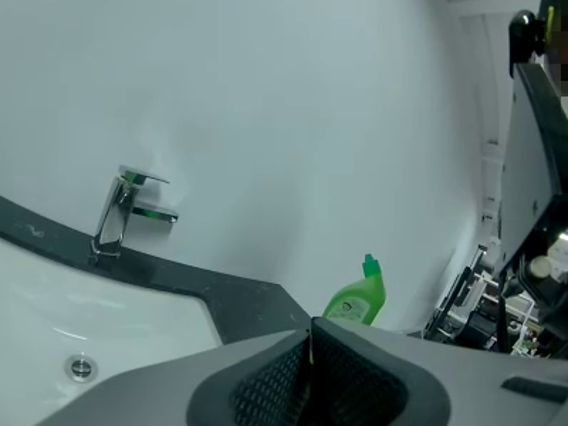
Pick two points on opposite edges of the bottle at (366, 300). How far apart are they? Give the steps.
Actual size ≈ 7.2 cm
Edges: (347, 285), (379, 311)
Size in the image = sqrt((379 - 347)^2 + (311 - 285)^2) = 41 px
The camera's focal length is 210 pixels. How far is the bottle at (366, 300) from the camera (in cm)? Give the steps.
Distance from the camera = focal length * actual size / size in the image = 210 * 7.2 / 41 = 36.9 cm
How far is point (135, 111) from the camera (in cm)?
32.4
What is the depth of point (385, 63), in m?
0.692
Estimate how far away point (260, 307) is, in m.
0.483
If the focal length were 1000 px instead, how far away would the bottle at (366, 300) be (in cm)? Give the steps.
Distance from the camera = focal length * actual size / size in the image = 1000 * 7.2 / 41 = 175.6 cm
